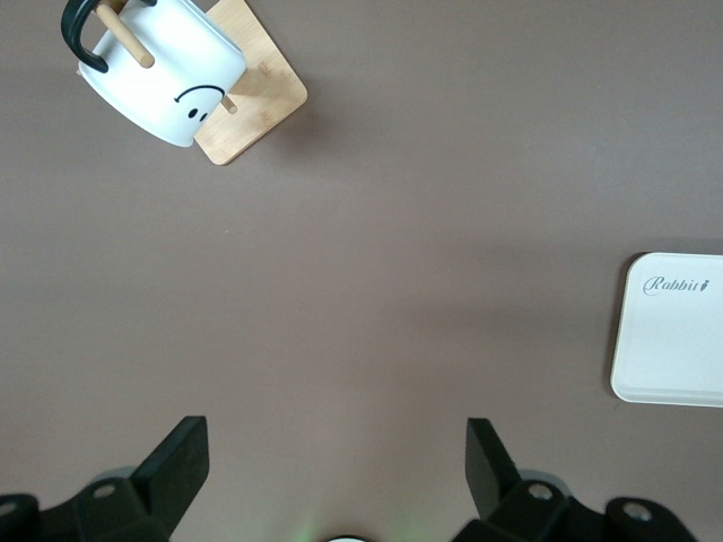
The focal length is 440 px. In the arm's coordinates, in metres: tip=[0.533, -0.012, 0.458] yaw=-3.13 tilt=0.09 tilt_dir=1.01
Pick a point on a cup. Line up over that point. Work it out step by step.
Cup: pixel (170, 96)
Where the gripper would land: (373, 267)
Offset right in the image ≈ -0.139 m
Offset up in the image ≈ 0.170 m
Image right, in the arm's axes = (cos(yaw), sin(yaw)) = (cos(-3.13), sin(-3.13)) = (-1.000, -0.012)
Image up, in the arm's axes = (-sin(yaw), cos(yaw)) = (0.012, -1.000)
Move = offset right × image right + offset up × image up = -0.139 × (-1.000, -0.012) + 0.170 × (0.012, -1.000) = (0.141, -0.168) m
New position = tip + move = (0.533, -0.012) + (0.141, -0.168) = (0.674, -0.180) m
Distance to move = √(0.141² + (-0.168)²) = 0.219 m
Lined up before moving (within 0.02 m)? 0.219 ≥ 0.02, so no
